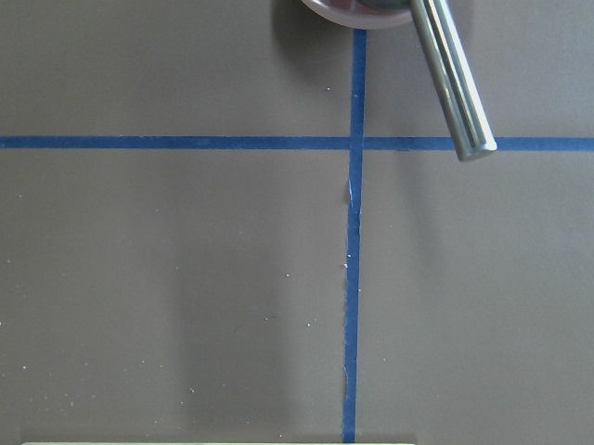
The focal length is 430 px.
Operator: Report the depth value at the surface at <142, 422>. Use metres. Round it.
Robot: About 0.36 metres.
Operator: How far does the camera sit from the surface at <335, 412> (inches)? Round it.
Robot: Its depth is about 14 inches.
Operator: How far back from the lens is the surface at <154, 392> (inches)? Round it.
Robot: Estimated at 14 inches.
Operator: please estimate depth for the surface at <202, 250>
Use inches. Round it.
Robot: About 14 inches from the camera.
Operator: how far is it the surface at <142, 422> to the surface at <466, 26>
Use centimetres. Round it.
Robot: Around 41 centimetres, point to point.
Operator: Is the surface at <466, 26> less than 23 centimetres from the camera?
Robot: no
